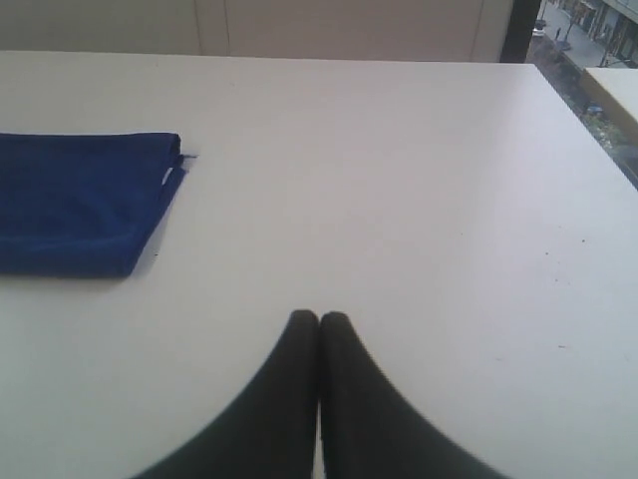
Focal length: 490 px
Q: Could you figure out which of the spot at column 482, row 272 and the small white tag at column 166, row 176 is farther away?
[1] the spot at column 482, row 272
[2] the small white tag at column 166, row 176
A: 2
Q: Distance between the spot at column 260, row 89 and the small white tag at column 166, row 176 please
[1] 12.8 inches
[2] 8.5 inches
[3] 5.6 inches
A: 2
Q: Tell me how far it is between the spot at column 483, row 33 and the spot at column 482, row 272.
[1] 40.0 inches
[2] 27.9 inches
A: 2
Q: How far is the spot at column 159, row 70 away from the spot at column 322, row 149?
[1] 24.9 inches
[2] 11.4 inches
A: 2
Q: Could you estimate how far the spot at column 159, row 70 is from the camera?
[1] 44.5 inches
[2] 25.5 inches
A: 2
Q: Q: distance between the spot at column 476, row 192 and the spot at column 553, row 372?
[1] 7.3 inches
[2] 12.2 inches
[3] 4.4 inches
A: 1
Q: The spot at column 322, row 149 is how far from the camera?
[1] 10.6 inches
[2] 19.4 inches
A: 2
